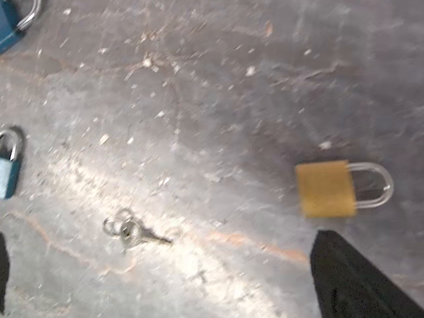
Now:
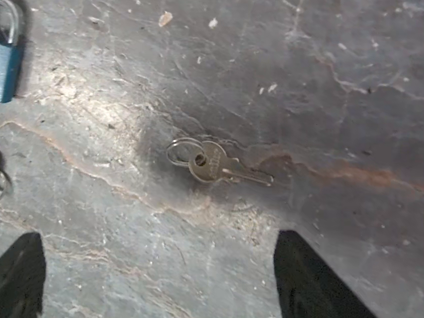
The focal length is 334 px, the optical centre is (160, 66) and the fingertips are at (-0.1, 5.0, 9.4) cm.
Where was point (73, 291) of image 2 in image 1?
out of view
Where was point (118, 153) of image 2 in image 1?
[77, 231]
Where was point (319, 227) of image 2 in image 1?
[204, 277]
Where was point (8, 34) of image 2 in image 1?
[11, 153]
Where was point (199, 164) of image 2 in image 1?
[127, 235]
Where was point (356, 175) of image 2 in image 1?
[221, 237]
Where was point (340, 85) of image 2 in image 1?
[204, 177]
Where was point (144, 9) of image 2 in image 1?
[92, 133]
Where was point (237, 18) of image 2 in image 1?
[143, 137]
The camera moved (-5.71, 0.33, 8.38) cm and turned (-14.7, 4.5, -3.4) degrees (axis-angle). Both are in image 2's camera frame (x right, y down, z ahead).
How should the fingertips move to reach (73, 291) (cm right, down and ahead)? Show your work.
In image 1: out of view, so can't triangulate
Depth by eye ≈ 15.7 cm
Right of the camera ≈ -4.1 cm
Down from the camera ≈ 9.9 cm
From the fingertips = (right, down, depth) - fingertips = (-4.1, 9.9, 15.7) - (-0.1, 5.0, 9.4) = (-4.0, 4.9, 6.3) cm
Between the fingers? no
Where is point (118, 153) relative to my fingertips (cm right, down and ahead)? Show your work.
In image 1: (77, 231)
Lens distortion: small
Without the rotation = (77, 231) rotated by (14.7, -4.5, 3.4) degrees = (50, 131)
Disparity in x = 50 - 118 = -68 px
Pixels from centre = 50 - 160 = -110 px
Depth = (focal length · move right - pixels from centre · move ahead) / disparity = (334 · (-5.71) - (-110) · 8.38) / (-68) = (-1907.14 - (-921.8)) / (-68) = -985.34 / (-68) = 14.5 cm
Right of the camera ≈ -1.8 cm
Down from the camera ≈ 3.5 cm
From the fingertips = (right, down, depth) - fingertips = (-1.8, 3.5, 14.5) - (-0.1, 5.0, 9.4) = (-1.7, -1.5, 5.1) cm
Between the fingers? no
